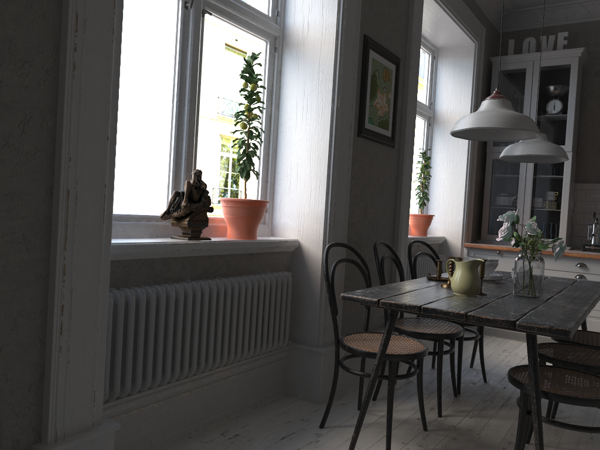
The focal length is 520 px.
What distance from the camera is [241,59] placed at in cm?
801

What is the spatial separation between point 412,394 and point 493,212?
107 inches

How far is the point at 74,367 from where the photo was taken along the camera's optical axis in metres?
1.65

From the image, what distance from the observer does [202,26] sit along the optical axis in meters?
2.57

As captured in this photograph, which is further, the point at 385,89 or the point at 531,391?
the point at 385,89

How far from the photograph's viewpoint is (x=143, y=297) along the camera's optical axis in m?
2.02

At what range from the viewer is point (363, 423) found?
2658 millimetres

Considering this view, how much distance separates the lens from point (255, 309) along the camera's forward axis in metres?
2.61

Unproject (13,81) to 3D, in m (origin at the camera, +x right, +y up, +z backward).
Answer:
(-0.87, 0.40, -1.46)

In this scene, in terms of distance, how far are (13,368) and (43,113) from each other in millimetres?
752

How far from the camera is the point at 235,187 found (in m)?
8.08

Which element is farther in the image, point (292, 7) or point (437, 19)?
point (437, 19)

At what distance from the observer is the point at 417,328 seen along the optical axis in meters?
2.97

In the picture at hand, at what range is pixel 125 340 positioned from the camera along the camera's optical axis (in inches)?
78.9

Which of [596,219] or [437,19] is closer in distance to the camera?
[437,19]

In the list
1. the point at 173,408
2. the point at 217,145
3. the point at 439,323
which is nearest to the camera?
the point at 173,408

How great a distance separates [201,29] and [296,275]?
140 cm

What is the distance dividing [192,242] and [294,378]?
44.2 inches

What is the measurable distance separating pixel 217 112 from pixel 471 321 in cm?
634

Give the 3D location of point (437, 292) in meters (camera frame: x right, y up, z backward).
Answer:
(0.54, -0.32, -2.44)

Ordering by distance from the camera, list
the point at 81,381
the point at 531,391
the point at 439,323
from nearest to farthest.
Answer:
the point at 81,381 < the point at 531,391 < the point at 439,323

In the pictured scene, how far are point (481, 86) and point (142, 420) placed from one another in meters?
4.35

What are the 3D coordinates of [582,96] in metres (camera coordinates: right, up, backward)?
(2.62, 1.30, -5.23)
